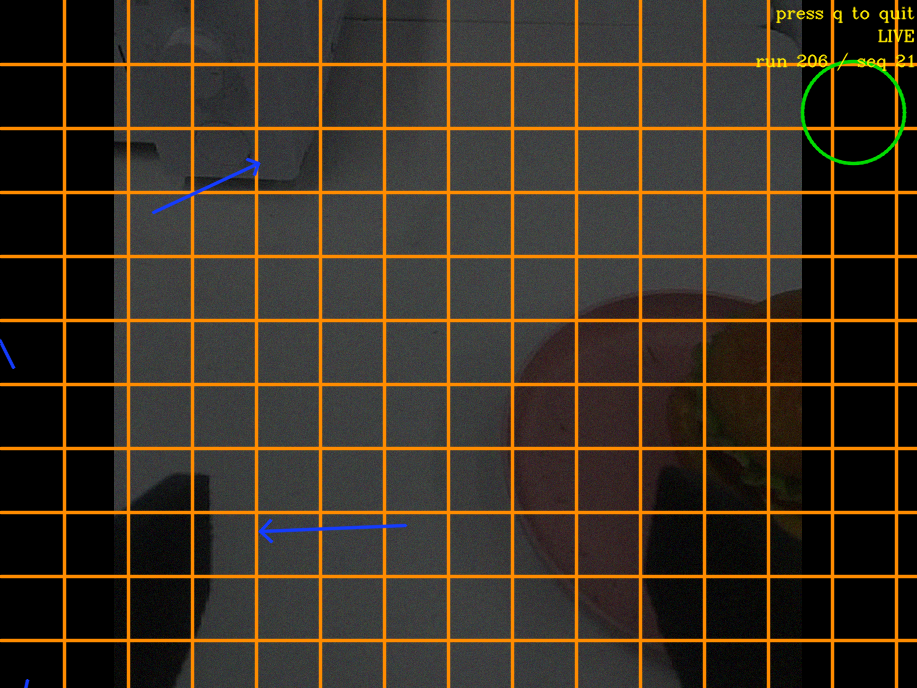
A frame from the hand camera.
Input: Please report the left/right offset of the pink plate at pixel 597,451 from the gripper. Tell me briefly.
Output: Something like 0.093 meters to the right.
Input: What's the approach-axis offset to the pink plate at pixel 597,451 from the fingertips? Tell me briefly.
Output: Still 0.249 meters.
